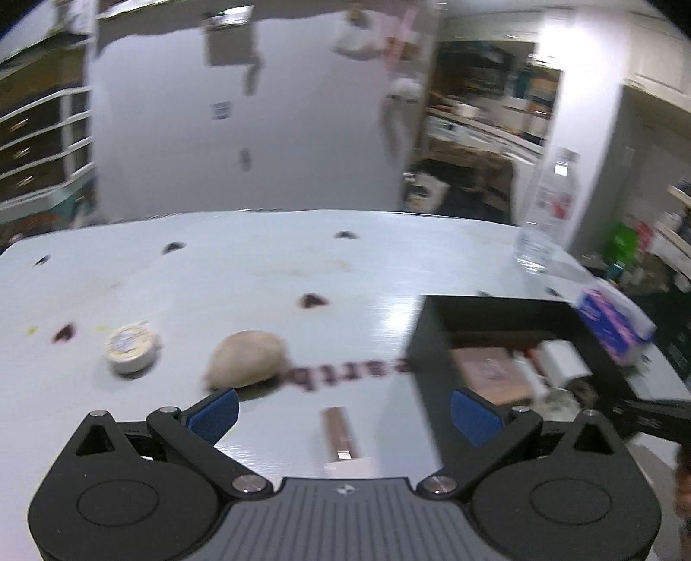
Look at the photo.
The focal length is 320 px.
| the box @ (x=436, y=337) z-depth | 24 cm |
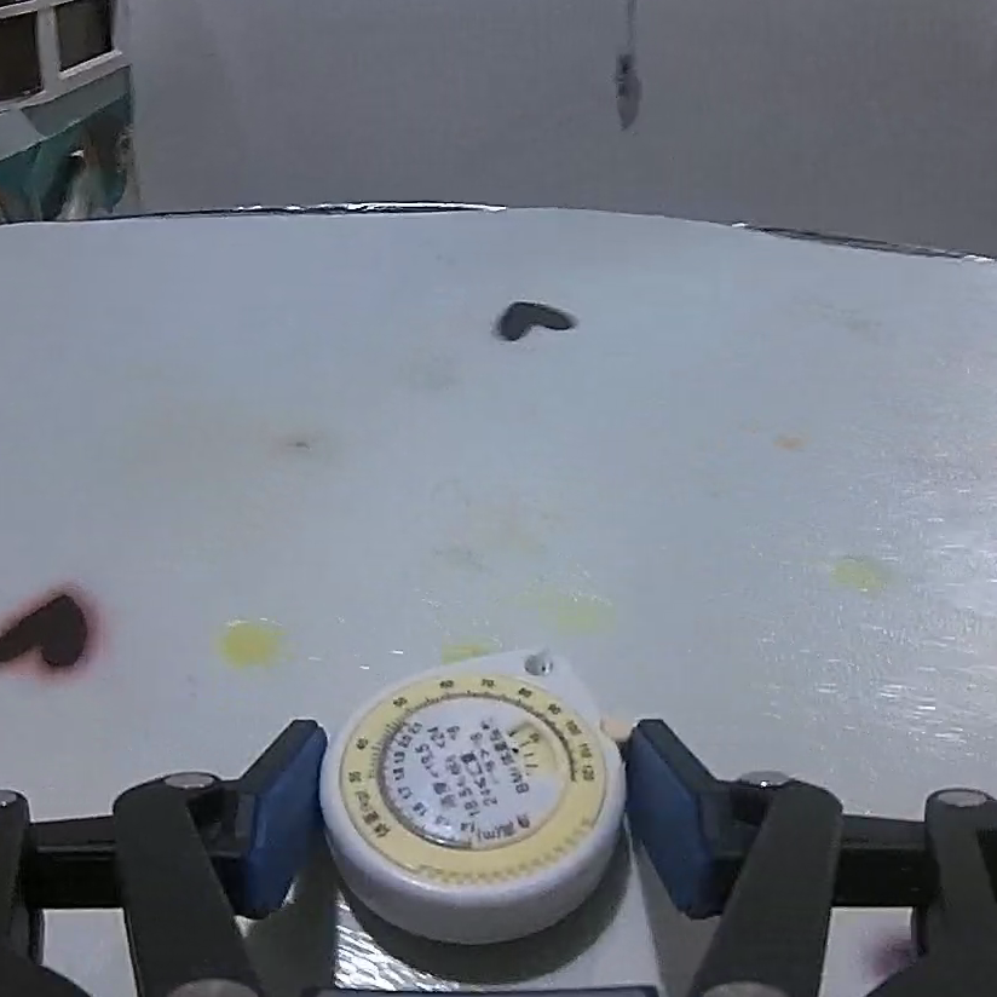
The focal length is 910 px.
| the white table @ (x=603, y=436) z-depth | 27 cm |
